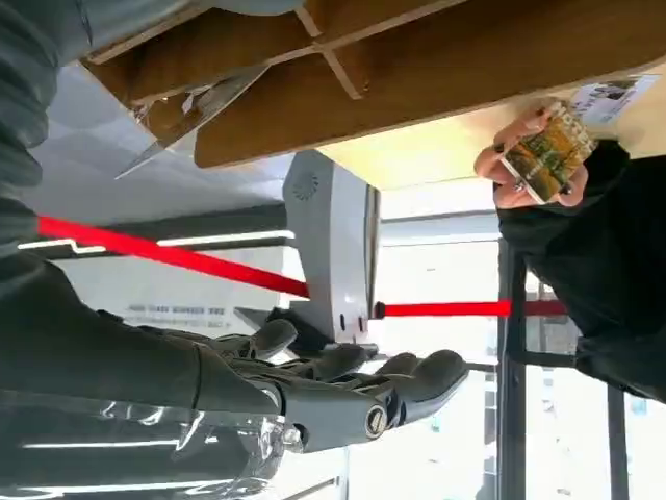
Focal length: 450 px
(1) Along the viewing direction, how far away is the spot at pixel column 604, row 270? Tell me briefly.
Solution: Approximately 0.598 meters.
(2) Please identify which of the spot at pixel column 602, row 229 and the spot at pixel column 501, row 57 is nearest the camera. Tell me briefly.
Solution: That would be the spot at pixel column 501, row 57.
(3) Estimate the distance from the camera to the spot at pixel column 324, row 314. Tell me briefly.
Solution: Somewhere near 1.301 meters.
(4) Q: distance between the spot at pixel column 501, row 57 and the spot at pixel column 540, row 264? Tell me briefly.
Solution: Just about 0.553 meters.
